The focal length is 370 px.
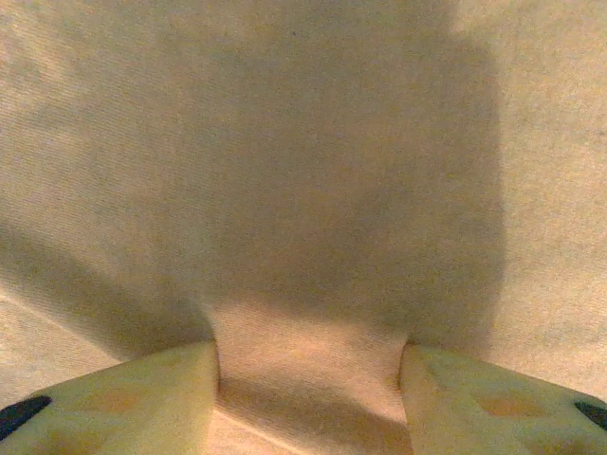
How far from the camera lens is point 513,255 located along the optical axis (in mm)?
78

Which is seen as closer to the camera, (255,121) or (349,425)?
(255,121)

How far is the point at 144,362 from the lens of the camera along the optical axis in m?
0.077

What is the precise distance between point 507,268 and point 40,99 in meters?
0.105

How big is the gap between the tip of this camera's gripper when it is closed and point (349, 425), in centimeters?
2.0

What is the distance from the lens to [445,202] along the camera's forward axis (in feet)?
0.248

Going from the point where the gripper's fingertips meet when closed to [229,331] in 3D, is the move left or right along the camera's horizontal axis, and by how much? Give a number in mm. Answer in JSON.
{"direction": "left", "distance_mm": 19}

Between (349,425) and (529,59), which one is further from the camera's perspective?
(349,425)

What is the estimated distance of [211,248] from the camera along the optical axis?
0.082 meters

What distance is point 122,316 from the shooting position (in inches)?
3.50

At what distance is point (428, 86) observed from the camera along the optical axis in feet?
0.226

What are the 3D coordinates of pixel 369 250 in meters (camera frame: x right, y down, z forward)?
(0.014, 0.005, 0.080)

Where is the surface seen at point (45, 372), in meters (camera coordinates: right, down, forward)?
(-0.069, 0.039, 0.097)

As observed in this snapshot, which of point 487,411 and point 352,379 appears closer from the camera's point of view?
point 487,411

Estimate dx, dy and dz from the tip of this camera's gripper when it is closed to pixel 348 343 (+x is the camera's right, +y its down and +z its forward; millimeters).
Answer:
(9, -7, -6)

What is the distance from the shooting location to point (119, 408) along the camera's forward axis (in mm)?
61

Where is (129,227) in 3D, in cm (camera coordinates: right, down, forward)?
(-3.9, 0.0, 8.2)

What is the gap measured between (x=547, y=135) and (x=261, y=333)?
0.073 meters

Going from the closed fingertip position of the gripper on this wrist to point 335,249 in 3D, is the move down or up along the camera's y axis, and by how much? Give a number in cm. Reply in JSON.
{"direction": "up", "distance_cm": 2.9}

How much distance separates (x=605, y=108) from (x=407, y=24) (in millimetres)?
40

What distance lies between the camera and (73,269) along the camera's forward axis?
0.283 ft

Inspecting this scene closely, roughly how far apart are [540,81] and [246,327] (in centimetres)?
7.8

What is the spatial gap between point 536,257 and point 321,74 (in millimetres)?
59

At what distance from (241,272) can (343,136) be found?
37 millimetres

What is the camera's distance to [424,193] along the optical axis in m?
0.075
